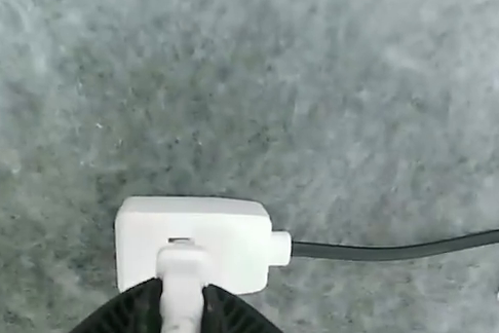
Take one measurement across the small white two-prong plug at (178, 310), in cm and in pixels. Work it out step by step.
Real size ~ 1.2 cm
Edge pixels: (159, 310), (202, 311)
Size in pixels = sqrt((202 - 159)**2 + (311 - 310)**2) = 43 px
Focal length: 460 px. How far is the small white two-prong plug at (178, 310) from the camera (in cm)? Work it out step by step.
Distance = focal length * real size / size in pixels = 460 * 1.2 / 43 = 12.8 cm
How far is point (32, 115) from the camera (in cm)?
14.8
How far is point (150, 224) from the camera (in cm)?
13.9
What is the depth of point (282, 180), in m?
0.159
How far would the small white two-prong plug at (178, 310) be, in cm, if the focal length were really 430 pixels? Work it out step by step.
Distance = focal length * real size / size in pixels = 430 * 1.2 / 43 = 12.0 cm
